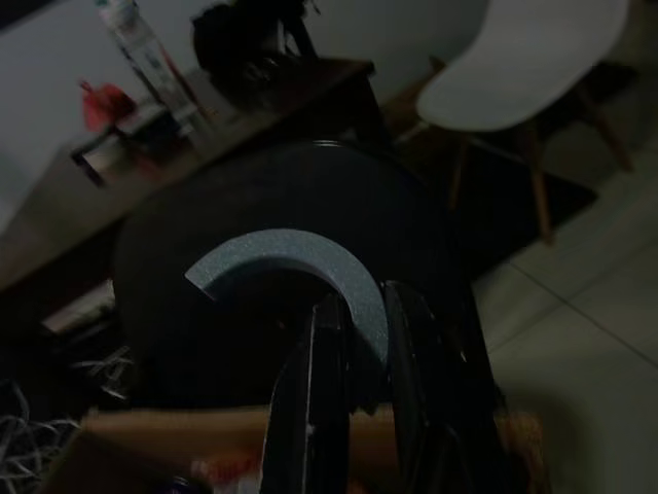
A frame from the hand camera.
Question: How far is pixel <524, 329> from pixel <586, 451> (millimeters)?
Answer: 280

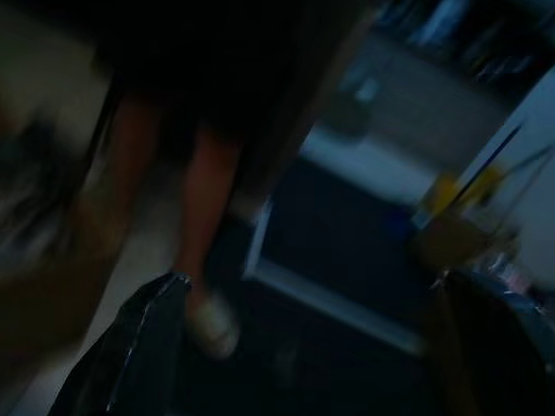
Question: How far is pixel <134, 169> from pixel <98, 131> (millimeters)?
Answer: 126

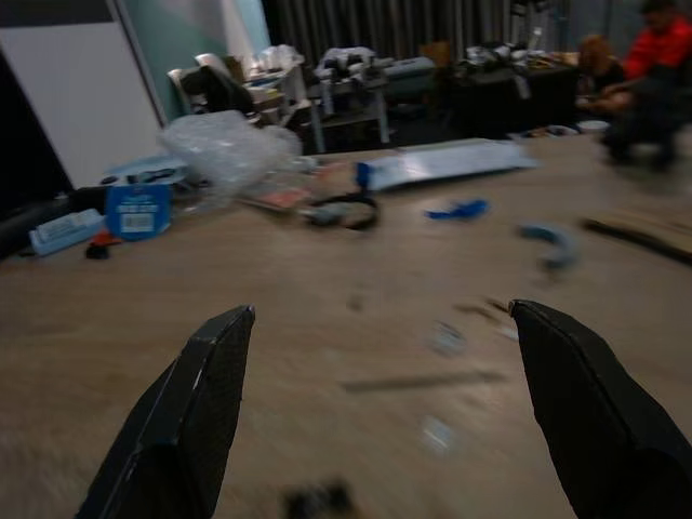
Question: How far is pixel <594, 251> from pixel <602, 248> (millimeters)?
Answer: 9

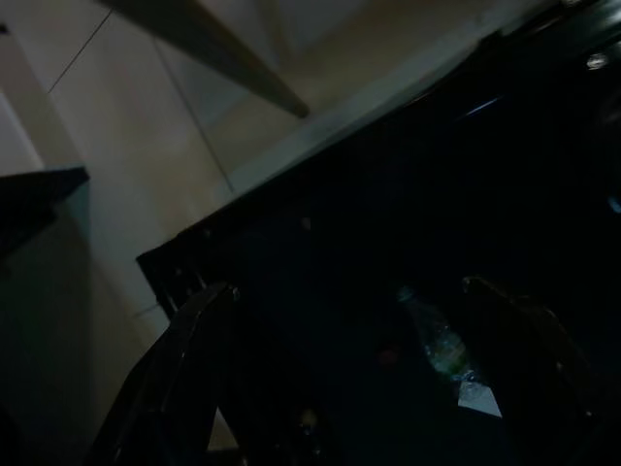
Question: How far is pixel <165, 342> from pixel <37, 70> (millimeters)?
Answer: 1041

